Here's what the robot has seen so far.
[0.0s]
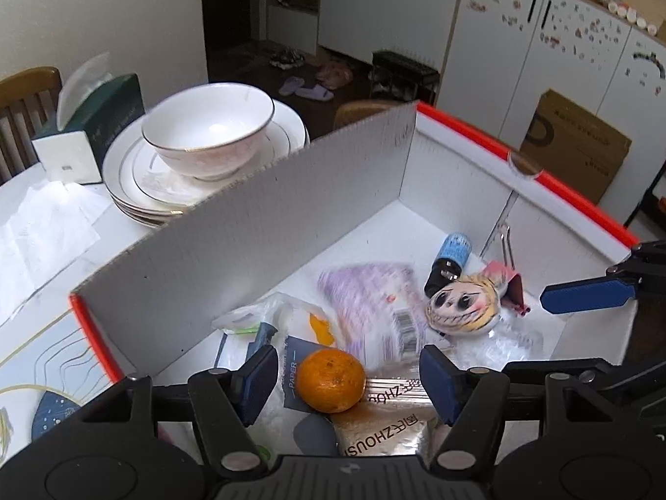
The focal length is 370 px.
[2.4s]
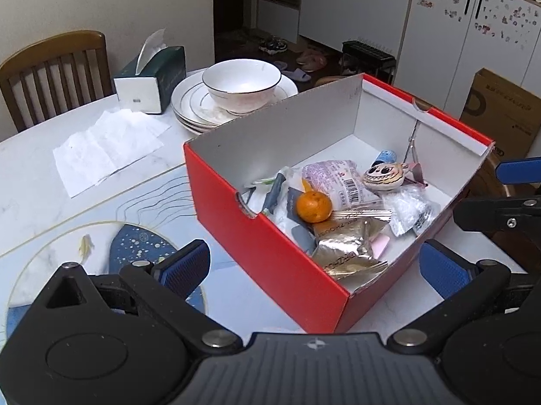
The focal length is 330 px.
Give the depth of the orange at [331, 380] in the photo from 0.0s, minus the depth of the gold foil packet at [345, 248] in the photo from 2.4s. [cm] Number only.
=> -10.8
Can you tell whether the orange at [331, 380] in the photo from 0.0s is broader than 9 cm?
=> no
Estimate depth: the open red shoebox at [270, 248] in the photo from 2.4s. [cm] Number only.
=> 24.4
